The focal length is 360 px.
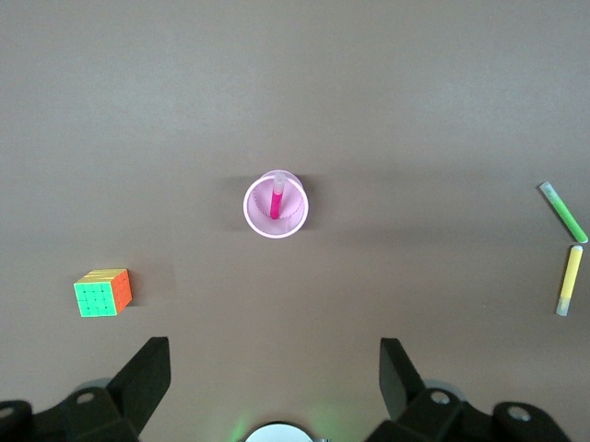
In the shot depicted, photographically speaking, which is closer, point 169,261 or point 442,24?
point 442,24

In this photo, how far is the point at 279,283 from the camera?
2.081ft

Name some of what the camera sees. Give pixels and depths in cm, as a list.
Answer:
- pink cup [259, 208]: 59.0 cm

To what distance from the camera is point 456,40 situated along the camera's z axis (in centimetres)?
53.8

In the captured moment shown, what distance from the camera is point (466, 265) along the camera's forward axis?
62.8cm

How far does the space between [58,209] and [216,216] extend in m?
0.267

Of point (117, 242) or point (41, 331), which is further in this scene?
point (41, 331)

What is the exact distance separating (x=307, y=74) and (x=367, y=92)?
0.320 ft

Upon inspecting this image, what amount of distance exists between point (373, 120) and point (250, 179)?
220 mm

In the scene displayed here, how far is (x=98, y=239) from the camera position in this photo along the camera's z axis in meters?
0.612

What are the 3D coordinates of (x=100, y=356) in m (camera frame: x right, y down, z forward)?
(-0.374, 0.250, 0.670)

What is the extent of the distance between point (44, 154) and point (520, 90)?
2.519 ft

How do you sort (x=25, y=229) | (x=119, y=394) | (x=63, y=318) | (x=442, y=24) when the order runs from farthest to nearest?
1. (x=63, y=318)
2. (x=25, y=229)
3. (x=442, y=24)
4. (x=119, y=394)

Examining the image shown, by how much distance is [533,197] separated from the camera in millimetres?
599

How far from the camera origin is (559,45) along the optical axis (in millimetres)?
541

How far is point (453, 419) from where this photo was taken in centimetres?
9.5

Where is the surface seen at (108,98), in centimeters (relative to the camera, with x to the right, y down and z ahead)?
(-29.7, -19.8, 55.6)

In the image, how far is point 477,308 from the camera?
649mm
